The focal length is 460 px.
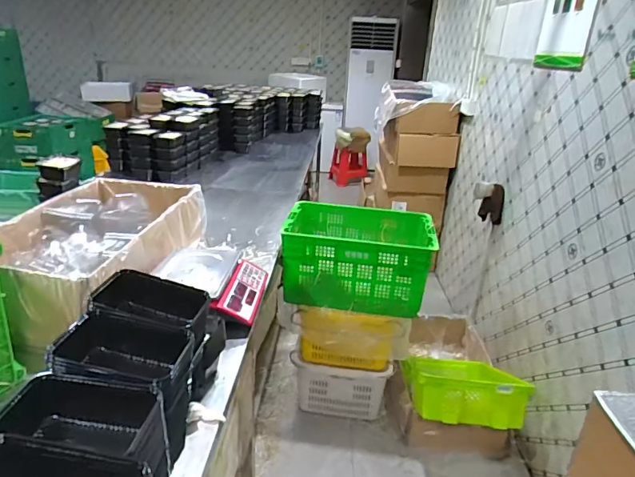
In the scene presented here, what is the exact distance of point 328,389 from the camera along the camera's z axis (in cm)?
213.7

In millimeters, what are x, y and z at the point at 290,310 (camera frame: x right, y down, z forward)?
(-114, 304, 1940)

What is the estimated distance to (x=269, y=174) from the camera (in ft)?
9.421

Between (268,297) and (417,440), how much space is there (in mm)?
932

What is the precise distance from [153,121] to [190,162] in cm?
30.9

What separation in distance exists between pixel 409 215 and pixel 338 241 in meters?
0.481

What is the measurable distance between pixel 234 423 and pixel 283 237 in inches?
26.85

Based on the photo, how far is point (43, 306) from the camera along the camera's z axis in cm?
109.0

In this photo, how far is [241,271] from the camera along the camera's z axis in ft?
4.729

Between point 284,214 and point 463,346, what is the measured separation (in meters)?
1.421

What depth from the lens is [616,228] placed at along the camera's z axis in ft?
4.778

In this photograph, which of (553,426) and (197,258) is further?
(553,426)

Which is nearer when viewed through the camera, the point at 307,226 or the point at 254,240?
the point at 254,240

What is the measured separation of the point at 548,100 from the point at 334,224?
1.036 meters

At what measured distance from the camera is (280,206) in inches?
90.26

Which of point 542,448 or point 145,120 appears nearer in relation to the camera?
point 542,448

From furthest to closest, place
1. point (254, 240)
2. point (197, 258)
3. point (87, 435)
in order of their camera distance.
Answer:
1. point (254, 240)
2. point (197, 258)
3. point (87, 435)

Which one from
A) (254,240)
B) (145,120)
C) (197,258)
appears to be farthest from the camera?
(145,120)

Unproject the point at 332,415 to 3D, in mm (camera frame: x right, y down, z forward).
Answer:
(71, 855, 2202)

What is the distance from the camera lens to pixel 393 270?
5.876 feet

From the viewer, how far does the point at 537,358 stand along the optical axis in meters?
2.111

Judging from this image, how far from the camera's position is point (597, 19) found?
4.897 ft

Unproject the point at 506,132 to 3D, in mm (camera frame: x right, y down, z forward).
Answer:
(955, -535, 2303)
